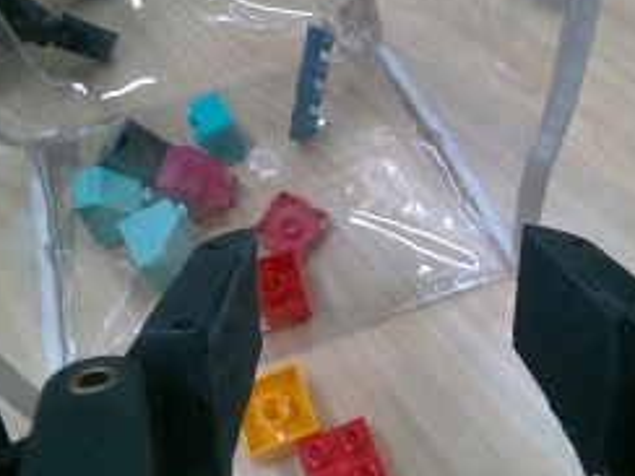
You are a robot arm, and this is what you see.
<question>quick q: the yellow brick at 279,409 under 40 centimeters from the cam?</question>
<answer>Yes.</answer>
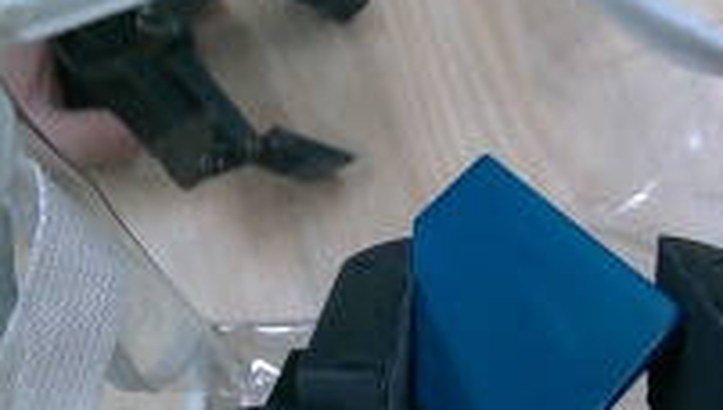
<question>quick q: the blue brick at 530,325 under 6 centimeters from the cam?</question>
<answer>No.</answer>
